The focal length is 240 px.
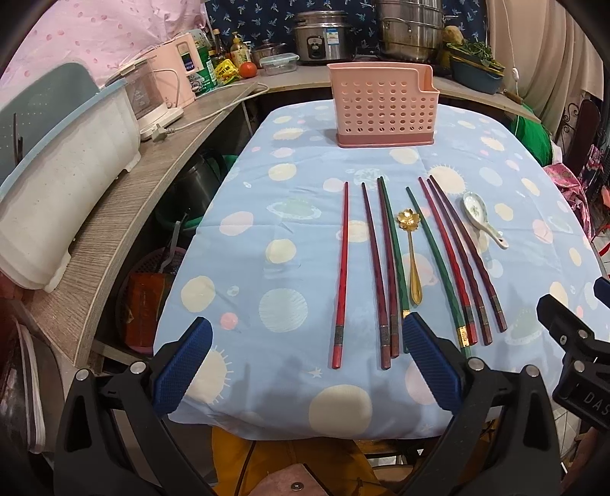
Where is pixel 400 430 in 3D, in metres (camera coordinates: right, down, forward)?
(0.080, 0.155, 0.141)

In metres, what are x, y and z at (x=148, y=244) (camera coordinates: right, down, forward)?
(-0.466, -0.009, 0.582)

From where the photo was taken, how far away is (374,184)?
31.5cm

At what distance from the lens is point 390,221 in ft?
0.879

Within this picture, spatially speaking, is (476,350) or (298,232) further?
(298,232)

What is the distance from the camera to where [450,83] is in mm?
576

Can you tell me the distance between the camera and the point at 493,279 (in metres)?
0.200

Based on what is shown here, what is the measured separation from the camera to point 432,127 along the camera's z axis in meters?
0.343

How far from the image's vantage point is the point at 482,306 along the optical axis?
0.598 feet

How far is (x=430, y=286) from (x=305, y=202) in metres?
0.190

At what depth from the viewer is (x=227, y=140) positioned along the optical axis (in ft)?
2.367

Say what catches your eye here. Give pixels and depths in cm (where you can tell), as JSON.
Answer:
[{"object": "white dish rack", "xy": [57, 183]}, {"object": "white ceramic spoon", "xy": [482, 219], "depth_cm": 24.6}, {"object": "pink appliance", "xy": [178, 72]}, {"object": "wooden counter", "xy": [114, 213], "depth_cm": 27.2}, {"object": "rice cooker", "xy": [320, 36]}, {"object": "pink perforated utensil holder", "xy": [383, 107], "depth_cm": 31.8}]

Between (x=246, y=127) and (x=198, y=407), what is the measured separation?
2.570ft

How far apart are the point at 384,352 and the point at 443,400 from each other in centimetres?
12.9

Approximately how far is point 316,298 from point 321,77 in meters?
0.718

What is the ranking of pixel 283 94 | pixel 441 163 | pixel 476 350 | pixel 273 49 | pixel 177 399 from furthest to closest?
1. pixel 273 49
2. pixel 283 94
3. pixel 441 163
4. pixel 476 350
5. pixel 177 399

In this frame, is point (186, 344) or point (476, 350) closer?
point (186, 344)

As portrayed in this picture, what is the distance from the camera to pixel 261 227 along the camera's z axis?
0.968 ft
